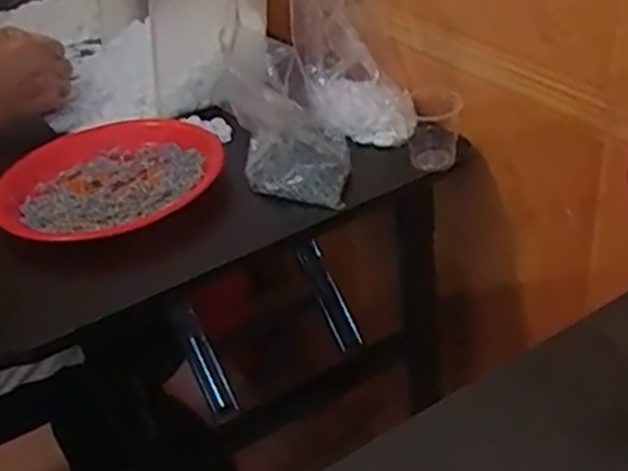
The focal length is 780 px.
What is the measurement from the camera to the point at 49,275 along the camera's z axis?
821 mm

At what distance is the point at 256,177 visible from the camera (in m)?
0.829

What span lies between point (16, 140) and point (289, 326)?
39.4 cm

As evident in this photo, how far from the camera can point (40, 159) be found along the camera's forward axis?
3.028 feet

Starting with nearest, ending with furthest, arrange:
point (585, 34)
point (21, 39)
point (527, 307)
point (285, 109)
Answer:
point (585, 34)
point (285, 109)
point (527, 307)
point (21, 39)

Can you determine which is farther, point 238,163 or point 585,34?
point 238,163

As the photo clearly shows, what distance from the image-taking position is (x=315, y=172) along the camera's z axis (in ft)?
2.626

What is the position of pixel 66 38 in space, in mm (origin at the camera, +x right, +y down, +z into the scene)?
(-446, -355, 1435)

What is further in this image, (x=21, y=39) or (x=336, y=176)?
(x=21, y=39)

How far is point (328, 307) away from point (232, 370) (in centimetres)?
16.3

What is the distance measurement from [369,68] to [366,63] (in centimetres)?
1.2

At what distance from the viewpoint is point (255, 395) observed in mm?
1048

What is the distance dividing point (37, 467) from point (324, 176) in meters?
0.986

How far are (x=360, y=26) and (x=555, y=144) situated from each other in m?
0.272

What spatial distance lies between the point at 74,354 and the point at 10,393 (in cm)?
9.8

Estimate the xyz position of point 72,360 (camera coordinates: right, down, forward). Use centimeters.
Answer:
(-31.0, 16.1, 101.6)

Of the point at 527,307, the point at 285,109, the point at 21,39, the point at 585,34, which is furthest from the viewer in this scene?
the point at 21,39

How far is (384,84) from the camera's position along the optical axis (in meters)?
0.932

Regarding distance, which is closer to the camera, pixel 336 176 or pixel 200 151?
pixel 336 176

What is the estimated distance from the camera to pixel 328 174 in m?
0.795

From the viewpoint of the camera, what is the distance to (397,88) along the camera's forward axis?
0.941 meters

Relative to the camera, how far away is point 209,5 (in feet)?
3.176

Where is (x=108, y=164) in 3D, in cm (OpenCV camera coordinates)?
(-23.9, -8.3, 92.1)
